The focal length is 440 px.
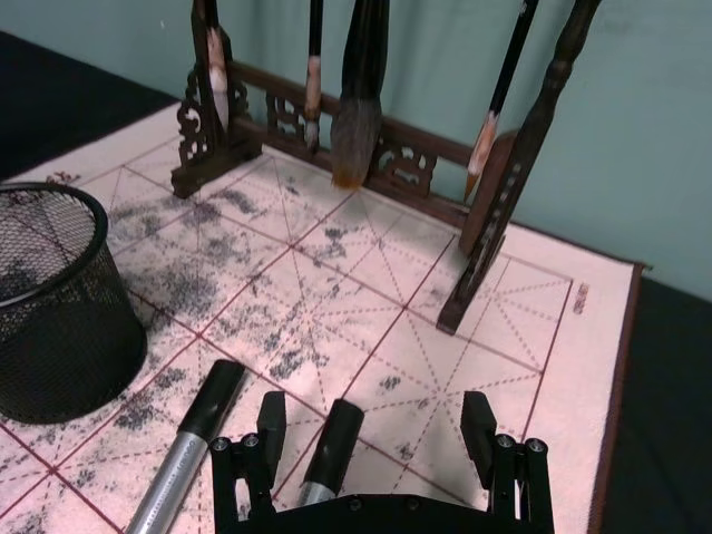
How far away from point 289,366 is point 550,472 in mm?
158

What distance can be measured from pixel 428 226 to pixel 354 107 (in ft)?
0.475

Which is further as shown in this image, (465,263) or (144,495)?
(465,263)

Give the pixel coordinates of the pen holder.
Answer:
(57, 298)

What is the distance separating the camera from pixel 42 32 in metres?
0.570

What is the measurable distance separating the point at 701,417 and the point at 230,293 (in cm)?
30.5

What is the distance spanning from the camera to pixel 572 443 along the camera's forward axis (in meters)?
0.246

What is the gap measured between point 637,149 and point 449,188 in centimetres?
14.7

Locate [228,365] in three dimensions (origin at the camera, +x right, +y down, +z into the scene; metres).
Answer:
(-0.072, 0.055, 0.247)

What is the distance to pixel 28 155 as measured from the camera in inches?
15.73

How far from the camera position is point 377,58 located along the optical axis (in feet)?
0.805

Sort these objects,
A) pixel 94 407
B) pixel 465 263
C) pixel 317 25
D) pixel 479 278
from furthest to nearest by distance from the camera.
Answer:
pixel 465 263 → pixel 479 278 → pixel 317 25 → pixel 94 407

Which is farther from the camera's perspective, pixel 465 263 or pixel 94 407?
pixel 465 263

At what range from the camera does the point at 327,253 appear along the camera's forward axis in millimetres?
339

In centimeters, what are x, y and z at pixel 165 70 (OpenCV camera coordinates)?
(-22.2, -22.9, 50.6)

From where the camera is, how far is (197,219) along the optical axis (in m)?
0.357

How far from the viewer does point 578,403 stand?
0.264m

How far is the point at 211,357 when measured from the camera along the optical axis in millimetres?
268
